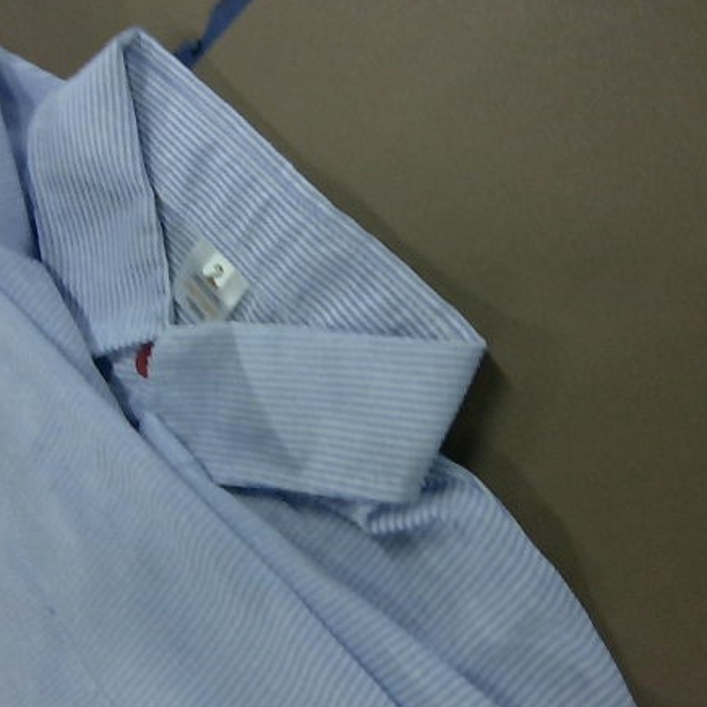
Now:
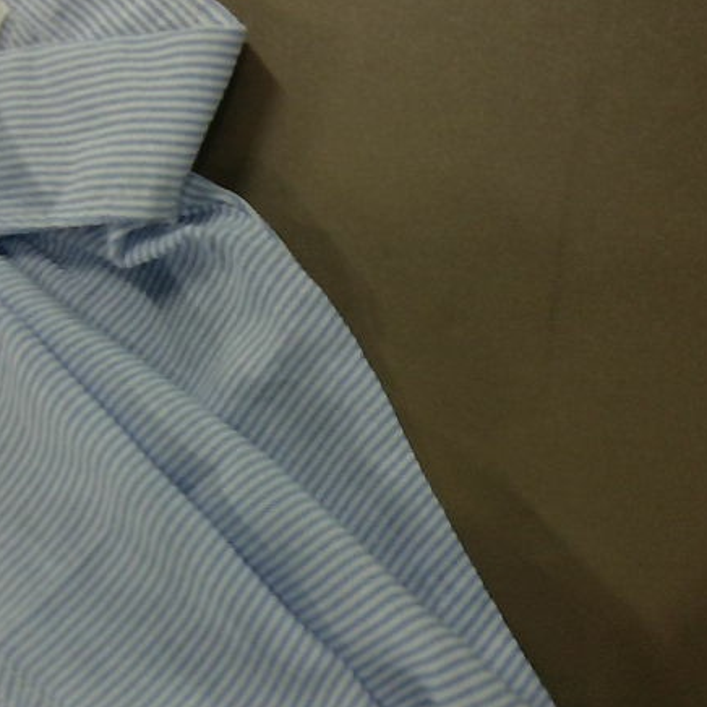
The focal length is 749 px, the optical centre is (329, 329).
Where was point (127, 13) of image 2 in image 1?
[365, 305]
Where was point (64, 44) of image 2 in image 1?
[309, 330]
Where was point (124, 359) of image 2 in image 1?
[375, 618]
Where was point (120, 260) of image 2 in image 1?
[367, 526]
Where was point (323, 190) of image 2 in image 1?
[551, 477]
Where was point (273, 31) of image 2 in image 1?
[500, 333]
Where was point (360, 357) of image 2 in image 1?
[593, 633]
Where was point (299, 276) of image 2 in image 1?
[534, 556]
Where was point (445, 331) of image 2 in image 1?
[670, 615]
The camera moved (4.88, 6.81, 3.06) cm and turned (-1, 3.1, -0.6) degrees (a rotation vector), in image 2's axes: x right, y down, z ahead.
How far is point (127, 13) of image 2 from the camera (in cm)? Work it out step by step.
Match in image 1: (365, 305)
Lens distortion: small
Corrected for the turn = (365, 305) rotated by (1, -3.1, 0.6) degrees = (325, 292)
Parallax in y = 292 - 13 = 279 px
Pixels from centre = 292 - 329 = -37 px
Depth = (focal length × move down - pixels from centre × move ahead) / parallax = (749 × 6.81 - (-37) × 3.06) / 279 = (5100.69 - (-113.22)) / 279 = 5213.91 / 279 = 18.7 cm
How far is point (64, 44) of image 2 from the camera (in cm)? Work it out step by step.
Match in image 1: (309, 330)
Lens distortion: small
Corrected for the turn = (309, 330) rotated by (1, -3.1, 0.6) degrees = (268, 316)
Parallax in y = 316 - 44 = 272 px
Pixels from centre = 316 - 329 = -13 px
Depth = (focal length × move down - pixels from centre × move ahead) / parallax = (749 × 6.81 - (-13) × 3.06) / 272 = (5100.69 - (-39.78)) / 272 = 5140.47 / 272 = 18.9 cm
